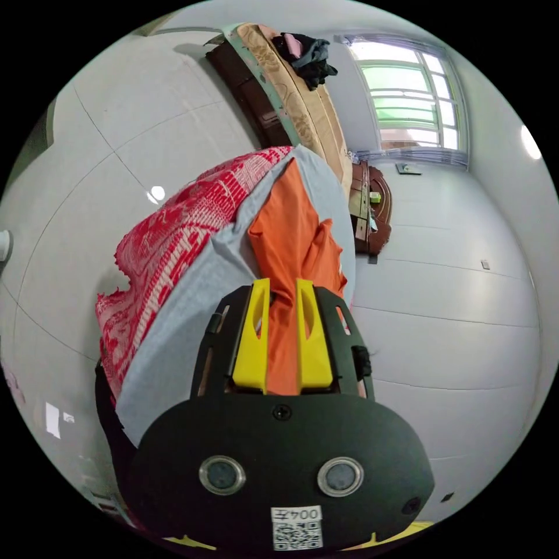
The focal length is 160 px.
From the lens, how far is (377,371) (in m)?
1.086

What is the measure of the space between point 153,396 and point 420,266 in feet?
6.524

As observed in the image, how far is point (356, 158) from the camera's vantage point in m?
2.458

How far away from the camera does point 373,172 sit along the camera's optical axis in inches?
94.41

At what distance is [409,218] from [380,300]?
1302 millimetres

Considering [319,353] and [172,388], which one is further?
[172,388]

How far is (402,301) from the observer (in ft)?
4.135

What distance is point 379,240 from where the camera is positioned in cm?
160.0

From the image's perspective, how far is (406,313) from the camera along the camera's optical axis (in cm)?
119.7

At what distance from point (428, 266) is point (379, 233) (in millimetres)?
664

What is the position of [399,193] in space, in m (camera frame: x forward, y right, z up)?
(1.947, 1.851, 1.458)

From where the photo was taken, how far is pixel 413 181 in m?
1.956

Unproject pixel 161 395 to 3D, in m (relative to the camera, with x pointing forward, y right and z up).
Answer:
(0.129, -0.136, -0.122)

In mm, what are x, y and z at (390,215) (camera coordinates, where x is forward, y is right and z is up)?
(1792, 1439, 930)

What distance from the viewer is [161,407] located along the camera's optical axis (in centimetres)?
12.7

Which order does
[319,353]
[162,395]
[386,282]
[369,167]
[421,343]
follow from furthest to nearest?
[369,167] > [386,282] > [421,343] > [162,395] > [319,353]

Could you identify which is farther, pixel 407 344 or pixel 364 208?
pixel 364 208

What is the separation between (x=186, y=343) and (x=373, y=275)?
1716mm

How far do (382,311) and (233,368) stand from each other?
156.3cm

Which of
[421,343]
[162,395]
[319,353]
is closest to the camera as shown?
[319,353]

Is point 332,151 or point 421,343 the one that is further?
point 332,151

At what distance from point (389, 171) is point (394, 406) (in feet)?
12.080

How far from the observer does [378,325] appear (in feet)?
4.143
